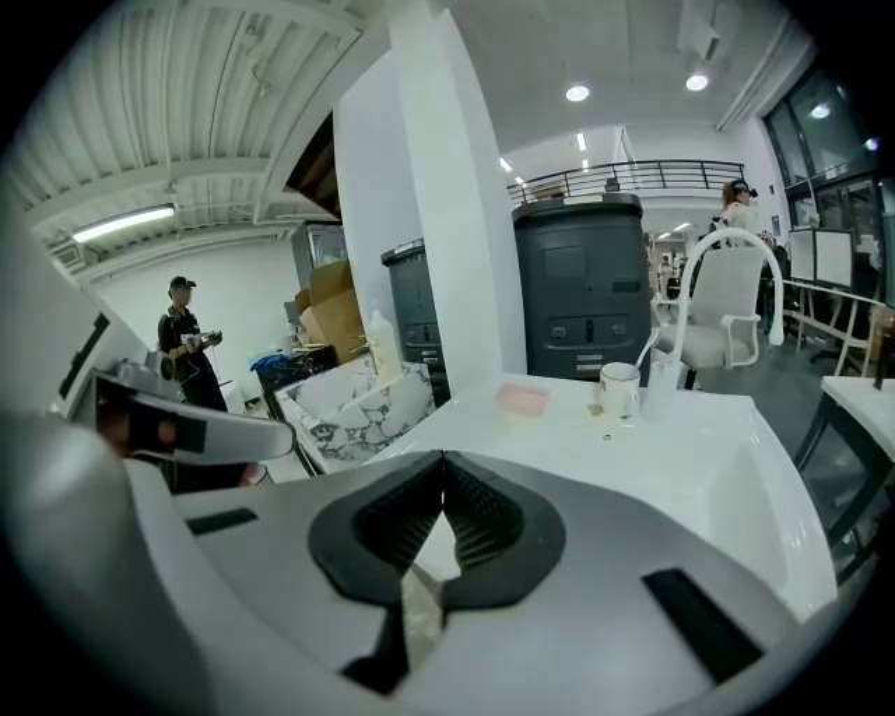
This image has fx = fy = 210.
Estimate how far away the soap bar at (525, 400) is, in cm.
50.5
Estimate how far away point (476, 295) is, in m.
0.57
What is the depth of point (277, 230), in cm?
250.7
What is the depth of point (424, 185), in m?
0.53
